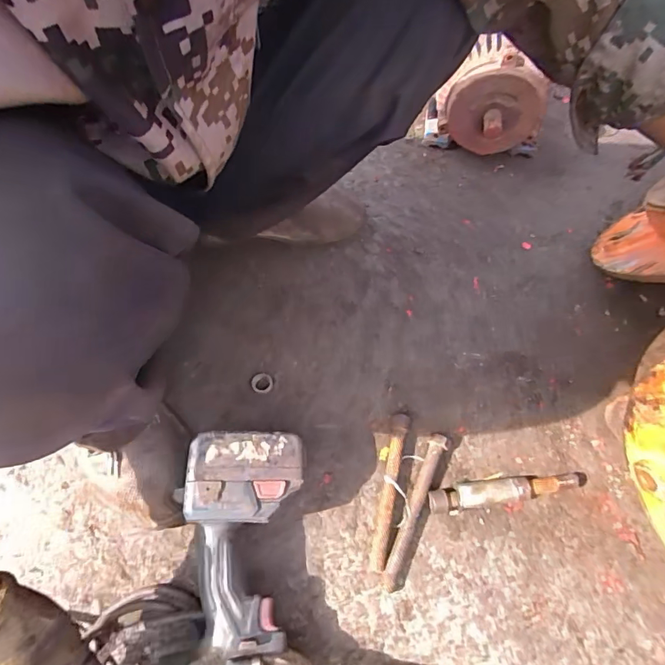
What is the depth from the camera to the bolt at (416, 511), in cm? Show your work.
Edge pixels: (441, 434), (387, 592)
Physical size across the line of sight ≈ 18.0 cm
Size in the image = √((441 − 387)² + (592 − 434)²) = 167 px
Focal length ≈ 460 px
Distance = focal length × physical size / size in the image = 460 × 18.0 / 167 = 49.6 cm
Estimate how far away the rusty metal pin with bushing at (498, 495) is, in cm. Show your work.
Edge pixels: (428, 501), (587, 479)
Physical size across the line of sight ≈ 17.5 cm
Size in the image = √((587 − 428)² + (501 − 479)²) = 161 px
Distance = focal length × physical size / size in the image = 460 × 17.5 / 161 = 50.0 cm
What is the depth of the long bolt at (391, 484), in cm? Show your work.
Edge pixels: (402, 413), (375, 573)
Physical size across the line of sight ≈ 17.9 cm
Size in the image = √((402 − 375)² + (573 − 413)²) = 162 px
Distance = focal length × physical size / size in the image = 460 × 17.9 / 162 = 50.8 cm
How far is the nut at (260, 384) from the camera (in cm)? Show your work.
Edge pixels: (249, 383), (274, 383)
Physical size across the line of sight ≈ 3.0 cm
Size in the image = 274 − 249 = 25 px
Distance = focal length × physical size / size in the image = 460 × 3.0 / 25 = 55.2 cm
